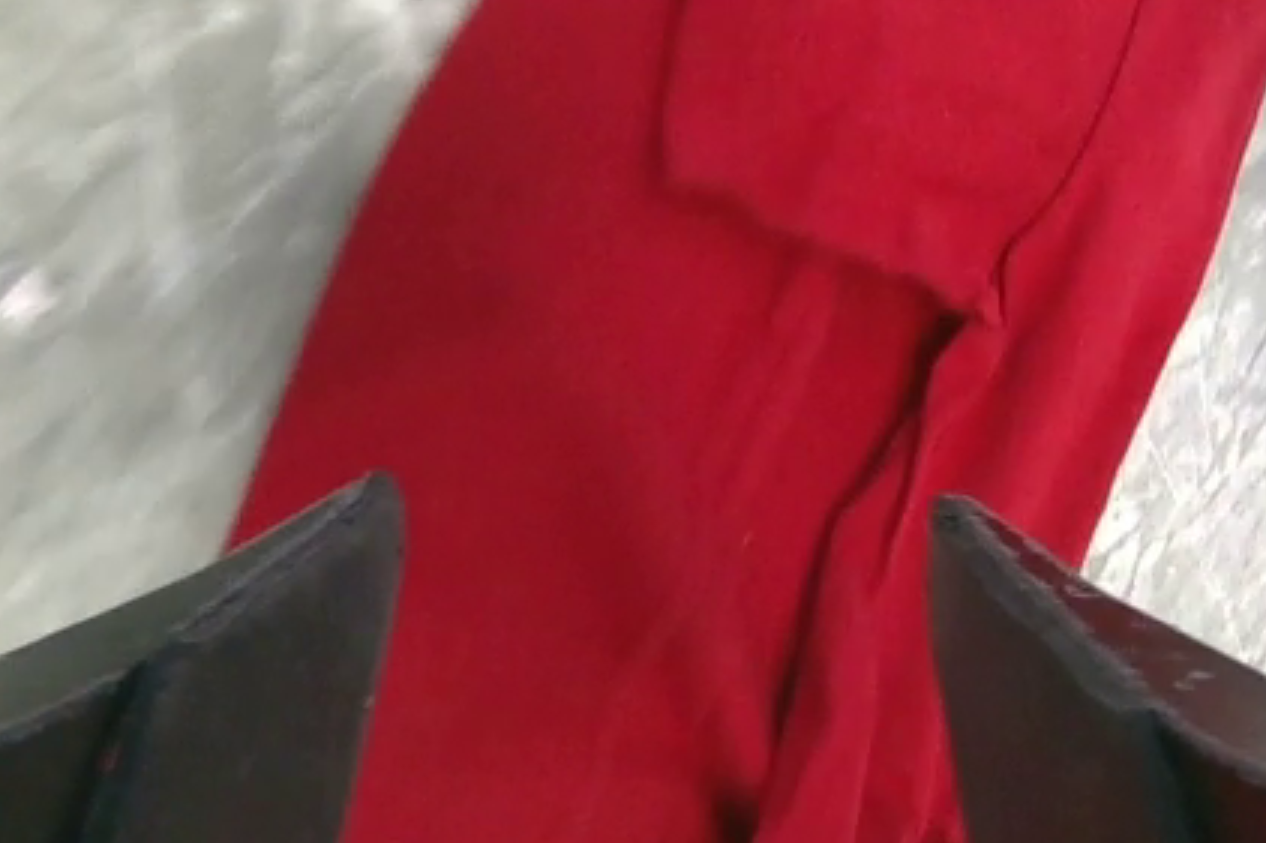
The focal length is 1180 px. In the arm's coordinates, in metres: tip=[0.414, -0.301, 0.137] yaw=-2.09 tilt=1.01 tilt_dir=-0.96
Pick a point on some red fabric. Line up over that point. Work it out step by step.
Red fabric: at (793, 211)
Spot straight below the gripper: (379, 457)
Offset right in the picture: about 0.102 m
Offset up in the picture: about 0.058 m
Picture right, in the arm's axes = (cos(yaw), sin(yaw)) = (cos(-2.09), sin(-2.09)) = (-0.496, -0.868)
Picture up, in the arm's axes = (-sin(yaw), cos(yaw)) = (0.868, -0.496)
Move = offset right * picture right + offset up * picture up = 0.102 * (-0.496, -0.868) + 0.058 * (0.868, -0.496) = (0.000, -0.117) m
New position = tip + move = (0.414, -0.301) + (0.000, -0.117) = (0.414, -0.418) m
Distance to move = sqrt(0.000^2 + (-0.117)^2) = 0.117 m
Lined up to begin with (within 0.02 m)? 0.117 >= 0.02, so no
